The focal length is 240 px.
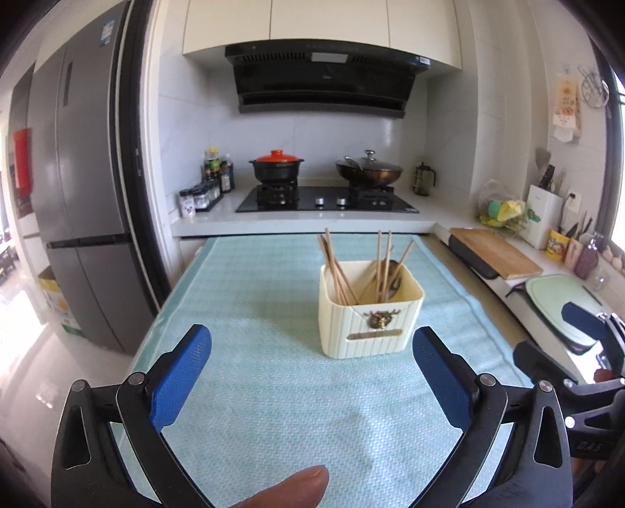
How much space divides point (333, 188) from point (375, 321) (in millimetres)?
1022

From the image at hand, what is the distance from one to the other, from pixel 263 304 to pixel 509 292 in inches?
23.78

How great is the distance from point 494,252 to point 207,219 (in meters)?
0.990

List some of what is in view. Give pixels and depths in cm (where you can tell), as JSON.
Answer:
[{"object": "cream ribbed utensil holder", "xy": [371, 313], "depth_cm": 34.2}, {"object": "dark metal spoon", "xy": [393, 274], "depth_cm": 43.7}, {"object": "grey fridge", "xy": [78, 215]}, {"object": "pale green mat", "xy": [254, 313], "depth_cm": 49.9}]

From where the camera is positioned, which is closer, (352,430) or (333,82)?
(352,430)

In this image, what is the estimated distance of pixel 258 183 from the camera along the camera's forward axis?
1.313m

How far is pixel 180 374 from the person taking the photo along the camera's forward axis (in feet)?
0.252

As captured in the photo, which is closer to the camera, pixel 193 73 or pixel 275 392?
pixel 275 392

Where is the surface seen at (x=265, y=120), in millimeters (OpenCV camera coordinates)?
(-242, -751, 1144)

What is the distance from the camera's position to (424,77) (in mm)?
1008

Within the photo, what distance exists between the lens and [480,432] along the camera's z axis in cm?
4.2

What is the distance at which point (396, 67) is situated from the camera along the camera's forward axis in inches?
32.15

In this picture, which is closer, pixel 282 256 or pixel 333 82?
pixel 282 256

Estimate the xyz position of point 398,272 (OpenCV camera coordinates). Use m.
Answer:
(0.167, 0.026, 0.439)

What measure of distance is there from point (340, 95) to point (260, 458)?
4.409 feet

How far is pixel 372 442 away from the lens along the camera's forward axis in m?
0.252

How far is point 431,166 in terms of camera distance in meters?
1.192

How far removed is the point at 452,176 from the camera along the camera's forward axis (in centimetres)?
100.0
